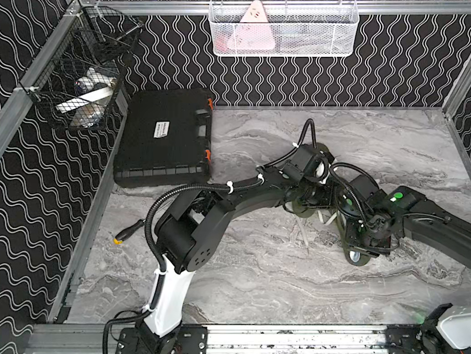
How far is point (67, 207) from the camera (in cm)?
91.5
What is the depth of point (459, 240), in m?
0.507
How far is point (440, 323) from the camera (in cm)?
64.2
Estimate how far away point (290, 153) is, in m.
0.774
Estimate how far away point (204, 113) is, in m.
1.130
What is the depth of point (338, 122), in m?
1.194
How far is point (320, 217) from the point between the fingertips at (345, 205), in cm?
9.0
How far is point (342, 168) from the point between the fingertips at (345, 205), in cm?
12.1
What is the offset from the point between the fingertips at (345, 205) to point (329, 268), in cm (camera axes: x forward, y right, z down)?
-2.3, -4.7, 15.8
